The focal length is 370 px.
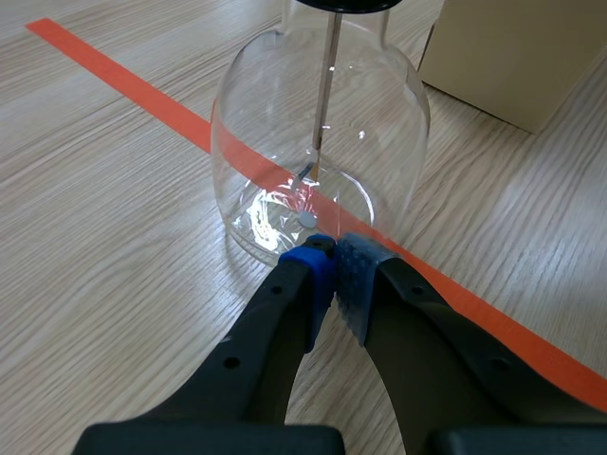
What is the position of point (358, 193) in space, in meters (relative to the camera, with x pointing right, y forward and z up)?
(0.020, 0.149, 0.017)

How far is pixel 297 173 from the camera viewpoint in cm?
14.0

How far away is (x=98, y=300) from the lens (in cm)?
17.2

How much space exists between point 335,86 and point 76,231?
155mm

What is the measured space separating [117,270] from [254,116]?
107mm

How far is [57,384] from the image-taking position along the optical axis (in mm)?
151

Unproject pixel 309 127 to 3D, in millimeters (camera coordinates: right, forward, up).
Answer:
(1, 128, 37)

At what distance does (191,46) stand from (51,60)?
10.3 cm

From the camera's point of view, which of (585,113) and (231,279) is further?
(585,113)

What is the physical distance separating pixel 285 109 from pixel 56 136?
0.185 m

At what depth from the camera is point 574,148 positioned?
0.829 feet

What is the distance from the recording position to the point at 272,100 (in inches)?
4.98

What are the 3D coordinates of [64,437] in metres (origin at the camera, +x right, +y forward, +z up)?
(-0.092, 0.141, -0.077)

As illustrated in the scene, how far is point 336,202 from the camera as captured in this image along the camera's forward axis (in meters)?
0.148

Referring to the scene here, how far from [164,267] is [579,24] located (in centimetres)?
26.0

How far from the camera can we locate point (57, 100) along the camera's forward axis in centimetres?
25.2

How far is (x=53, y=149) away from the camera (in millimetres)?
226

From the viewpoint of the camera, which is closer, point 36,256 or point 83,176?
point 36,256

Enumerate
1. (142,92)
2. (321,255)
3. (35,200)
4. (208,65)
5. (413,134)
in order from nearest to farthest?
1. (321,255)
2. (413,134)
3. (35,200)
4. (142,92)
5. (208,65)

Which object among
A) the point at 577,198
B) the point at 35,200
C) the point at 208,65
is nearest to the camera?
the point at 35,200

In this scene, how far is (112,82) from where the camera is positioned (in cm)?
26.5

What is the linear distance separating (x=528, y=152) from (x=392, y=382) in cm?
21.6

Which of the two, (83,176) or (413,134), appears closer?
(413,134)
